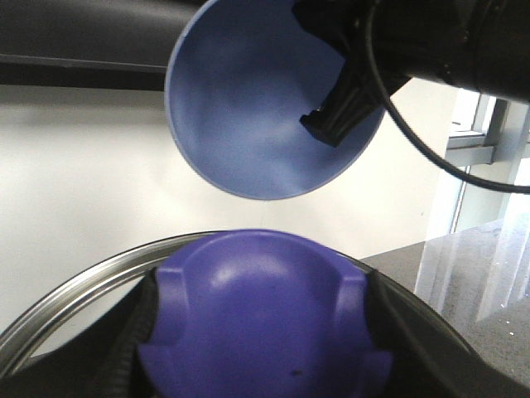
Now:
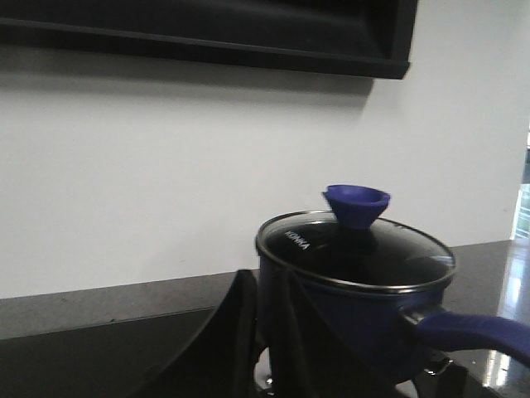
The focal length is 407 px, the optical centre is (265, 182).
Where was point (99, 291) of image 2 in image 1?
out of view
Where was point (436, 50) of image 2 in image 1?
hidden
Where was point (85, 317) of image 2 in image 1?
out of view
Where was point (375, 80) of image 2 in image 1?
hidden
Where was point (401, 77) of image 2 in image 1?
hidden
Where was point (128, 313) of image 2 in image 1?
out of view
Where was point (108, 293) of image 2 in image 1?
out of view
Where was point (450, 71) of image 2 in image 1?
hidden
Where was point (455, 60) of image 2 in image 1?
hidden
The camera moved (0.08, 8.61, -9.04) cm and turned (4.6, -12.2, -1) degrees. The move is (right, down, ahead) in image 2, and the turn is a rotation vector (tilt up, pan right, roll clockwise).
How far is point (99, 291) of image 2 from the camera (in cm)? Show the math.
Same point in image 1: out of view, so can't triangulate
Depth by eye ≈ 54.2 cm
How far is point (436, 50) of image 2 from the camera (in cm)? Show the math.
Same point in image 1: hidden, so can't triangulate
Depth by eye ≈ 67.2 cm
